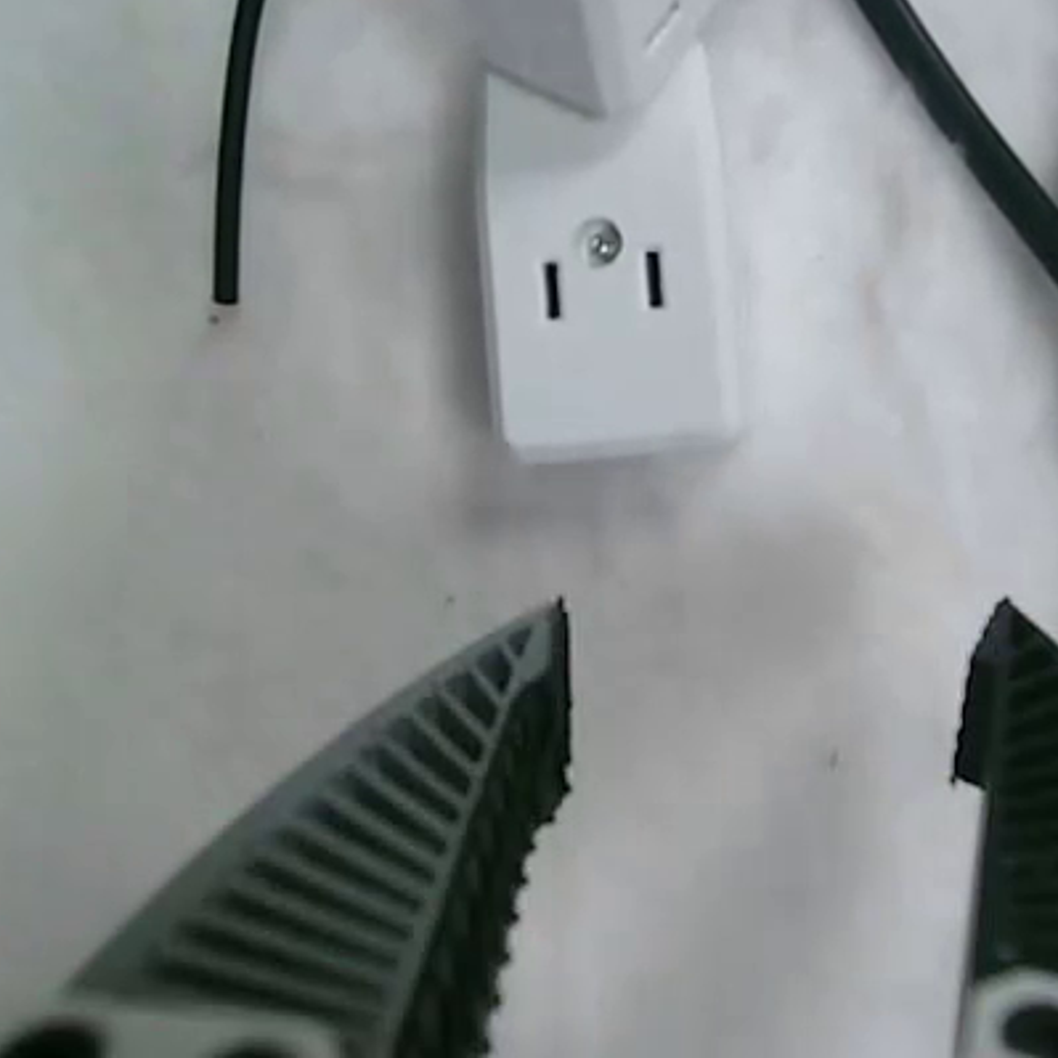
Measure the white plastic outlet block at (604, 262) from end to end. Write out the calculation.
Real size: about 3.8 cm
Endpoints: (594, 123), (619, 454)
Size in the image = sqrt((619 - 594)^2 + (454 - 123)^2) = 332 px
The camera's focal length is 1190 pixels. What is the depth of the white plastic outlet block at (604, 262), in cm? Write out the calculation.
Depth = focal length * real size / size in the image = 1190 * 3.8 / 332 = 13.6 cm
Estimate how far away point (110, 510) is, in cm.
17.7
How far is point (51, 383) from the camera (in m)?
0.18
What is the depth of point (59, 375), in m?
0.18
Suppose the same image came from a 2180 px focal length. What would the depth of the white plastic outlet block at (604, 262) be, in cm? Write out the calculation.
Depth = focal length * real size / size in the image = 2180 * 3.8 / 332 = 25.0 cm
